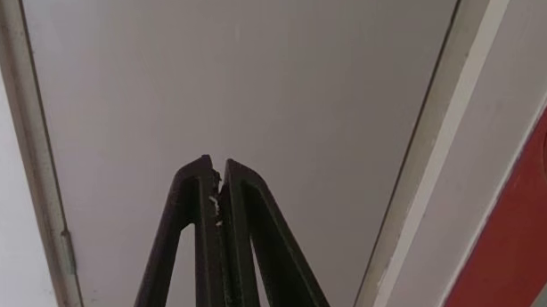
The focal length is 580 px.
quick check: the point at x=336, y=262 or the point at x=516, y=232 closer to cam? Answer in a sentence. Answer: Depth-wise, of the point at x=336, y=262 and the point at x=516, y=232, the nearer is the point at x=516, y=232.
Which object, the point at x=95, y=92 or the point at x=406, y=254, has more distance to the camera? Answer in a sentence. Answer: Looking at the point at x=95, y=92 and the point at x=406, y=254, the one further back is the point at x=406, y=254.
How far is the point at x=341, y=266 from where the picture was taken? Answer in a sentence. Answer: The camera sees the point at x=341, y=266 at a depth of 0.985 meters.
